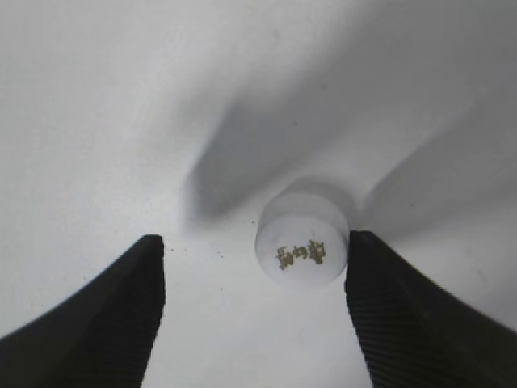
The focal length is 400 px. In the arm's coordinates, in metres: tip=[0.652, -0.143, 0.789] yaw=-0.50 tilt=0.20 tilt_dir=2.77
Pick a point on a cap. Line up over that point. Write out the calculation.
Cap: pixel (303, 242)
Spot straight below the gripper: (256, 261)
Error right in the picture ~ 0.015 m
Error up in the picture ~ 0.015 m
Picture right, in the arm's axes = (cos(yaw), sin(yaw)) = (cos(-0.50), sin(-0.50)) = (0.878, -0.479)
Picture up, in the arm's axes = (-sin(yaw), cos(yaw)) = (0.479, 0.878)
Move = error right * picture right + error up * picture up = 0.015 * (0.878, -0.479) + 0.015 * (0.479, 0.878) = (0.020, 0.006) m
New position = tip + move = (0.652, -0.143) + (0.020, 0.006) = (0.672, -0.137) m
Length of the move = sqrt(0.020**2 + 0.006**2) = 0.021 m
Lined up before moving (within 0.02 m)? 0.021 >= 0.02, so no
